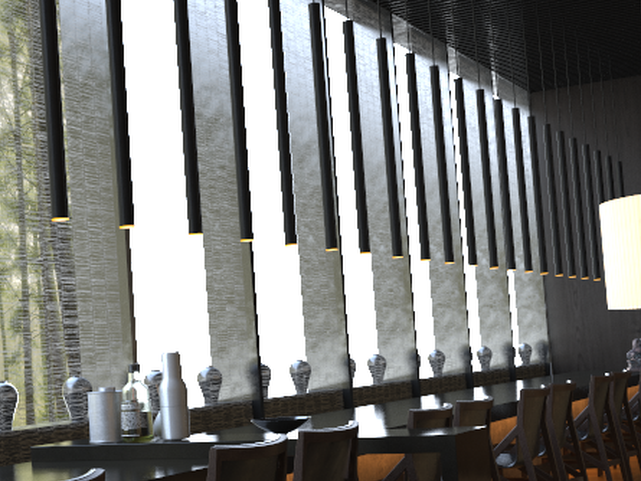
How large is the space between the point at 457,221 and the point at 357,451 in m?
8.12

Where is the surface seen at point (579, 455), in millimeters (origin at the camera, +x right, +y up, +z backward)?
(1431, -1201, -7259)

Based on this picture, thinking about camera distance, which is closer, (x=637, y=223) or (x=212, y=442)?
(x=637, y=223)

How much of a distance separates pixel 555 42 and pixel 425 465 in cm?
850

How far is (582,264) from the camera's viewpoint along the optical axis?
11.7 m

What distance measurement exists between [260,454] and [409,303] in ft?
24.3

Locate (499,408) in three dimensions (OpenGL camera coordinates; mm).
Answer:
(1026, -976, -7524)

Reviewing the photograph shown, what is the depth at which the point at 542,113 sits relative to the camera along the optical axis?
1524cm

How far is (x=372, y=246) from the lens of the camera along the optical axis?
1039 centimetres

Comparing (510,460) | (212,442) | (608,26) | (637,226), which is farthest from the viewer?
(608,26)

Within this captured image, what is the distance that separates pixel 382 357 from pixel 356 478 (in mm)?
5976

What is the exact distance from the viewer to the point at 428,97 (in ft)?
41.2

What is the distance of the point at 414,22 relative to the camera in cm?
1160

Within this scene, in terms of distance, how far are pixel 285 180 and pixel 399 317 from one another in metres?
5.10

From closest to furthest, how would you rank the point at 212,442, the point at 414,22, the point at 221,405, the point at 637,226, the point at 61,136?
the point at 637,226
the point at 61,136
the point at 212,442
the point at 221,405
the point at 414,22

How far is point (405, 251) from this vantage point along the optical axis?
36.0 feet

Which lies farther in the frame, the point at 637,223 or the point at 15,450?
the point at 15,450

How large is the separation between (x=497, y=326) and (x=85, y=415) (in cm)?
761

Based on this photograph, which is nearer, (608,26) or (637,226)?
(637,226)

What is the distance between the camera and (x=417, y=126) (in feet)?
25.7

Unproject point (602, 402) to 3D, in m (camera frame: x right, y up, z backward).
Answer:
(1.72, -1.00, -8.04)

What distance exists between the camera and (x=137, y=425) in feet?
16.2

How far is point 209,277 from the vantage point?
8332 mm
